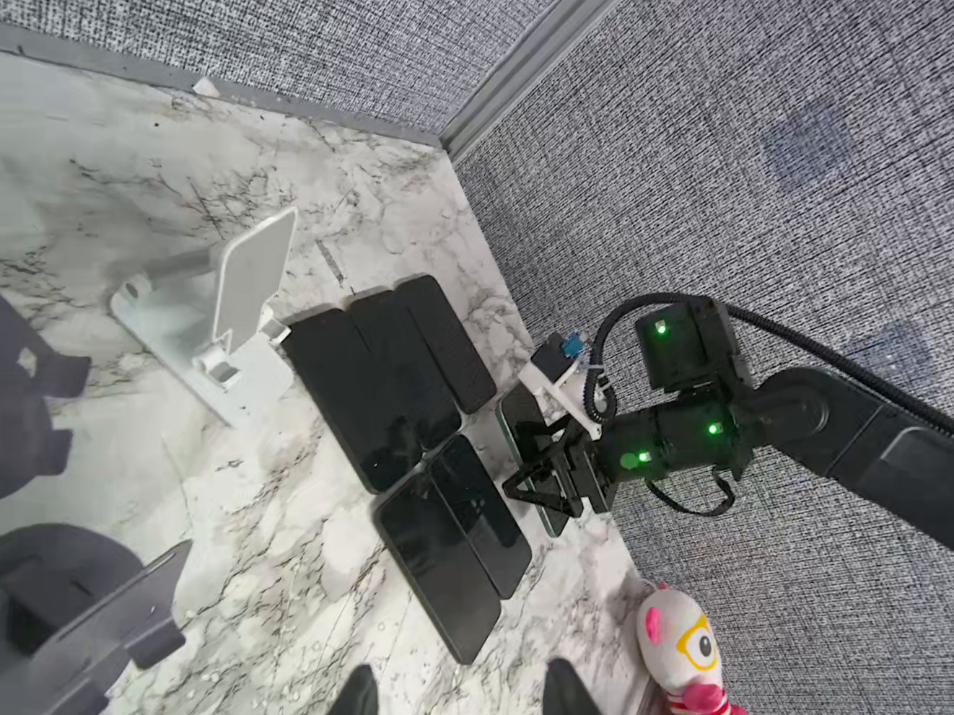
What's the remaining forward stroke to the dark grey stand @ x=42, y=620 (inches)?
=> 3.5 inches
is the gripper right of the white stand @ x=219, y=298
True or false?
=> true
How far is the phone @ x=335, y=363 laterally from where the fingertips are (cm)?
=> 9.8 centimeters to the left
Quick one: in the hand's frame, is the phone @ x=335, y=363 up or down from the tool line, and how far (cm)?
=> 5.9 centimeters down
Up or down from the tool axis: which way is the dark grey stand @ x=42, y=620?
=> down
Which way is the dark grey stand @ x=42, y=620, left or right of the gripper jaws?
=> left
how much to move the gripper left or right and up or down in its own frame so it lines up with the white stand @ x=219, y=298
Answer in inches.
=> 4.9 inches to the left, 0.9 inches up
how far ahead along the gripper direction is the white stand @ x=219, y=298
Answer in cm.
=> 19.6 centimeters
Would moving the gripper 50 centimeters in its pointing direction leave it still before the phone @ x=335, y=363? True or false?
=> false
